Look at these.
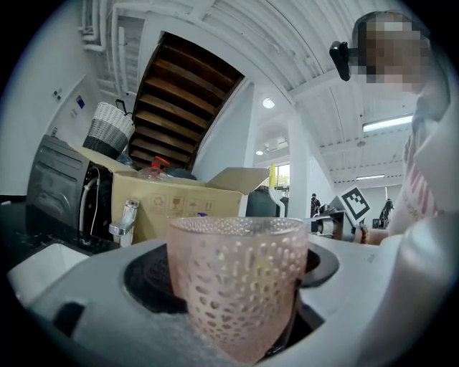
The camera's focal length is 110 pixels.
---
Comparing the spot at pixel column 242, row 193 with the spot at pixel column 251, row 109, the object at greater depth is the spot at pixel column 251, row 109.
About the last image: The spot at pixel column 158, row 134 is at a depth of 5 feet.
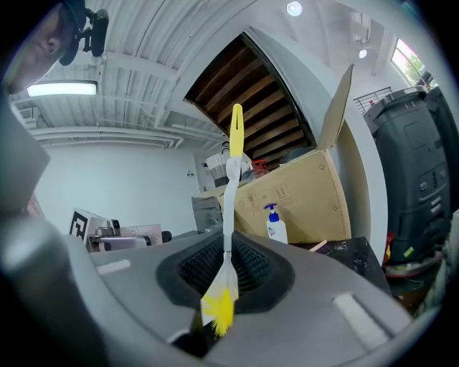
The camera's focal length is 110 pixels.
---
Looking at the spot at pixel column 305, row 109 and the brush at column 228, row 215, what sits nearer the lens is the brush at column 228, row 215.
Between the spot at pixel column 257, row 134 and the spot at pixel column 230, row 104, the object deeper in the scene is the spot at pixel column 257, row 134.
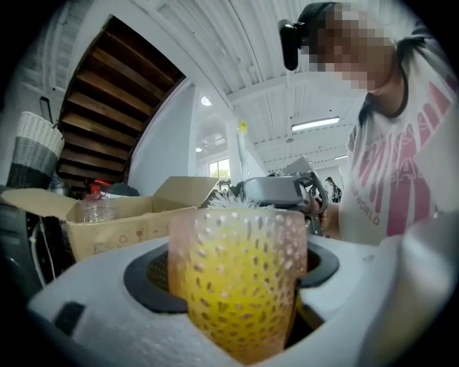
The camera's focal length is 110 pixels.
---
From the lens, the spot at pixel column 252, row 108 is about 6 feet away.
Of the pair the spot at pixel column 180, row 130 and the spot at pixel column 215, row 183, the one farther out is the spot at pixel column 180, row 130.
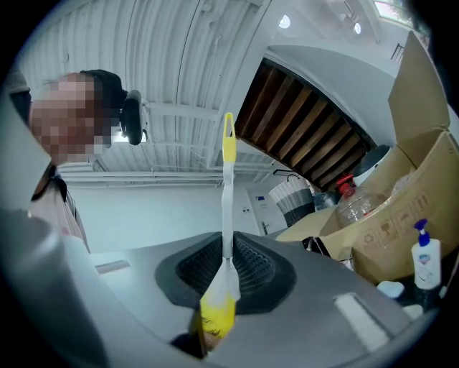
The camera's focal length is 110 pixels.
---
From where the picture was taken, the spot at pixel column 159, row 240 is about 6 feet away.
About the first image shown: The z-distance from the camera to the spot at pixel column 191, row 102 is 4 feet.
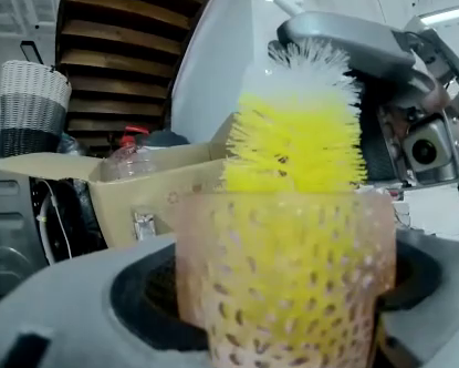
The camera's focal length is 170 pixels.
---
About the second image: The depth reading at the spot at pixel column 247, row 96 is 5 feet.
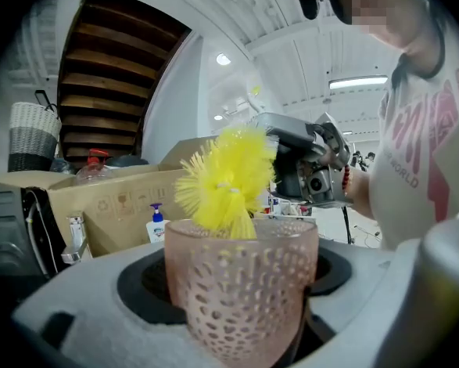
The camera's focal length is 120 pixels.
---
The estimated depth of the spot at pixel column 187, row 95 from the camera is 3 feet.
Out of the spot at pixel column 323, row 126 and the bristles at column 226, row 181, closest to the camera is the bristles at column 226, row 181.
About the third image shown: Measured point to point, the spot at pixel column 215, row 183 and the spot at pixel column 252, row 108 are 6 feet apart.
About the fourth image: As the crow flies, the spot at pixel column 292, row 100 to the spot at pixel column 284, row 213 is 5 feet.
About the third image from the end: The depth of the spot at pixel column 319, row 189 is 6 feet.
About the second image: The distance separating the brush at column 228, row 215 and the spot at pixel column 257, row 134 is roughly 7 feet.
